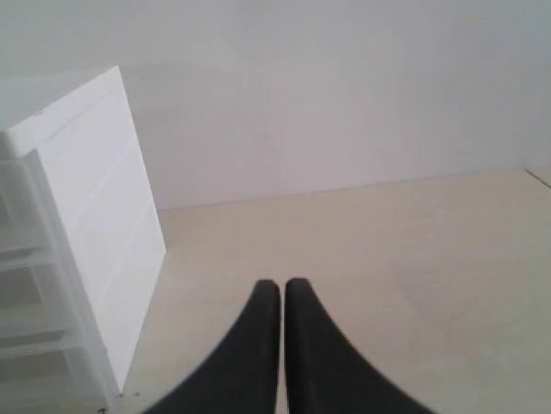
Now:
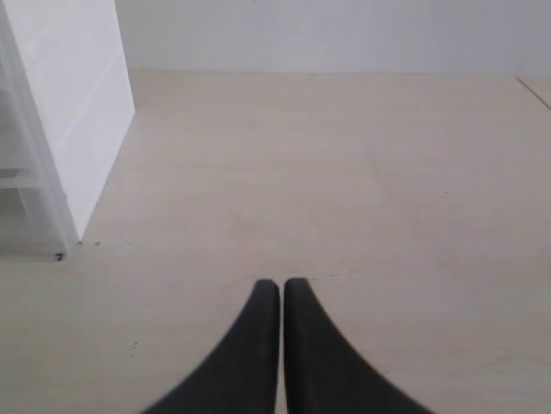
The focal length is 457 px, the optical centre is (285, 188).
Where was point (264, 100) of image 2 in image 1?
[284, 224]
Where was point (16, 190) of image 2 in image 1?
[61, 351]
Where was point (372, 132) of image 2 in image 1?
[391, 242]
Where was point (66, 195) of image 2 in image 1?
[106, 349]
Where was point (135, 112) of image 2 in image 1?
[166, 251]
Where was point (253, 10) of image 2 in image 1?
[265, 145]
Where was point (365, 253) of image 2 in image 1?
[402, 373]
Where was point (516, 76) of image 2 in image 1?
[522, 168]
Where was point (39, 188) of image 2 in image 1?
[82, 346]
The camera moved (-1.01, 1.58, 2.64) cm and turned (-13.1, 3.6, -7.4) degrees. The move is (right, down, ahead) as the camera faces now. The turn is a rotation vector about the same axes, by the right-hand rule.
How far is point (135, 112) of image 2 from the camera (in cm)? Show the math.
In image 1: (166, 251)
Lens distortion: small
Without the rotation = (166, 251) rotated by (13.1, -3.6, 7.4) degrees = (134, 128)
Parallax in y = 128 - 112 = 16 px
Pixels from centre = 128 - 188 = -60 px
Depth = (focal length * move down - pixels from centre * move ahead) / parallax = (457 * 1.58 - (-60) * 2.64) / 16 = (722.06 - (-158.4)) / 16 = 880.46 / 16 = 55.0 cm
